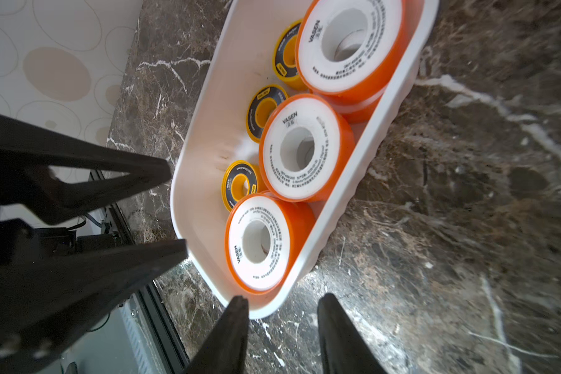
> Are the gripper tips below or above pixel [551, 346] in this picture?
Above
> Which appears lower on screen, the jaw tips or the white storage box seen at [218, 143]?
The jaw tips
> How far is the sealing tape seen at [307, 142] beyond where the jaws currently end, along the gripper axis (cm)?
Approx. 9.0cm
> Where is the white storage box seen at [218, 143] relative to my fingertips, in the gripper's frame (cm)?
7.3cm to the left, 2.3cm up and 16.3cm forward
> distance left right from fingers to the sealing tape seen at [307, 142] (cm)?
1.7cm to the right
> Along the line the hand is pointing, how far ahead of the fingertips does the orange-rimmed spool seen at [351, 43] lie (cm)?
Approx. 10.7cm
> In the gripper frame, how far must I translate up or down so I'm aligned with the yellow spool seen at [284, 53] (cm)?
10.4cm up
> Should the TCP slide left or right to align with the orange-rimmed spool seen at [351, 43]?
Right
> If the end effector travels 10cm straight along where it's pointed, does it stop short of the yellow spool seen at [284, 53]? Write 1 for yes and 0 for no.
1
